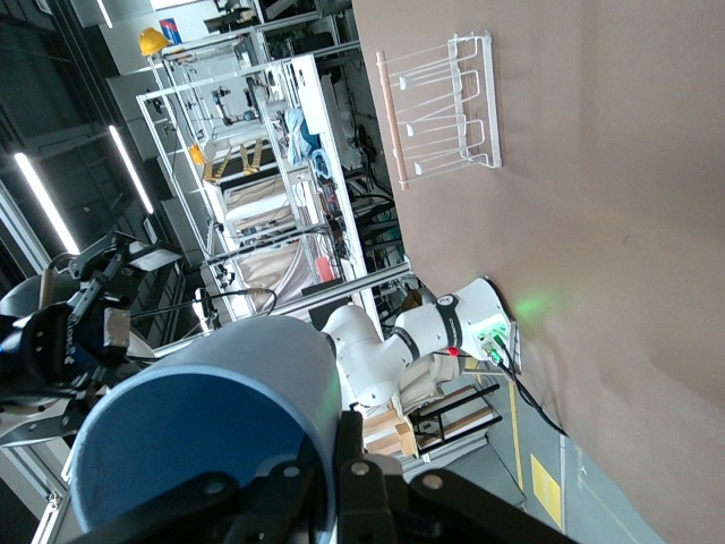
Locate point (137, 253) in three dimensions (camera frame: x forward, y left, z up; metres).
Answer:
(0.411, 0.215, 0.019)

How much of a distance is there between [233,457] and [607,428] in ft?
2.673

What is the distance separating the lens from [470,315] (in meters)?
1.052

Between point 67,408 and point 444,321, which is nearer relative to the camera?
point 67,408

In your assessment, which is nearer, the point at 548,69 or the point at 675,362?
the point at 675,362

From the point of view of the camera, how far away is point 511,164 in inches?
32.42

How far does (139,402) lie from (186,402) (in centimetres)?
2.4

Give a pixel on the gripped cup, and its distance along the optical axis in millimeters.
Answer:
(205, 425), 184 millimeters

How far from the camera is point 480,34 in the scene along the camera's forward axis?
77.9 cm

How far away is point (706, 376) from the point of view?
546 mm

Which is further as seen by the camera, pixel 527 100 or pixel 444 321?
pixel 444 321

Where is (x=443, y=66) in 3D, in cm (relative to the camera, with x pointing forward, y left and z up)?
(93.3, -16.7, 44.4)

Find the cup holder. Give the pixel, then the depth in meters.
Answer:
(442, 108), 1.015 meters

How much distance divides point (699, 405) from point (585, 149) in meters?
0.376

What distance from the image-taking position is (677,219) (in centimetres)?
51.3

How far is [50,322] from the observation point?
1.119 ft

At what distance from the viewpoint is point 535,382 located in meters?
1.031

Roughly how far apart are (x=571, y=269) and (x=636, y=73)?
334 mm

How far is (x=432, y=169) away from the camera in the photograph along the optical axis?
1.146 meters
